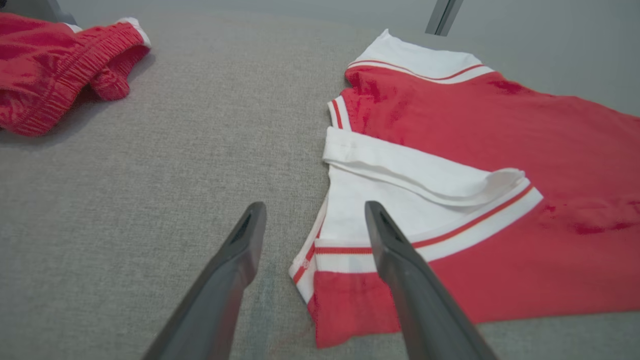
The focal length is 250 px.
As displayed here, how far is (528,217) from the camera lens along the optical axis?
15.6 cm

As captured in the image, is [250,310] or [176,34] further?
[176,34]

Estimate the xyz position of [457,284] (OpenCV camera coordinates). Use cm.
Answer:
(7.5, 5.7, 13.2)

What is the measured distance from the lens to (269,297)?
13.1 cm

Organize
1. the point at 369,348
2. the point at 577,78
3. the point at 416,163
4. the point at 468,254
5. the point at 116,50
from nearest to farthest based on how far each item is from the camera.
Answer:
the point at 369,348
the point at 468,254
the point at 416,163
the point at 116,50
the point at 577,78

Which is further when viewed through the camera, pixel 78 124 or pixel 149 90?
pixel 149 90

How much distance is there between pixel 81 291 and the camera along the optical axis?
0.121m

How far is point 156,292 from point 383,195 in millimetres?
141

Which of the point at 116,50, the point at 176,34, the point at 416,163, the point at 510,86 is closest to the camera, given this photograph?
the point at 416,163

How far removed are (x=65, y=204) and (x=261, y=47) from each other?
230mm

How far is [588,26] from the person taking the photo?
2.049ft

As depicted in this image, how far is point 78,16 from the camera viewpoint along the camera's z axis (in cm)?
63.9

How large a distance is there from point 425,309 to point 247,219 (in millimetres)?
65

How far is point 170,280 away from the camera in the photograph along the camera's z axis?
129 millimetres

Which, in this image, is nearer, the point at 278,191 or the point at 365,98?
the point at 278,191

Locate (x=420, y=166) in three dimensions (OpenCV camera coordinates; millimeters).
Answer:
(69, -9, 172)

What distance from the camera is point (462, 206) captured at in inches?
6.20

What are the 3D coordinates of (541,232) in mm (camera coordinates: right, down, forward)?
(143, 34, 153)

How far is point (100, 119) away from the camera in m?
0.186

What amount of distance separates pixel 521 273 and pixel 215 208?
0.187m

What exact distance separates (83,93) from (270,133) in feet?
0.531

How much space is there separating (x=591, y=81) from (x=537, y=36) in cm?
41.2

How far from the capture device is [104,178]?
0.156 metres
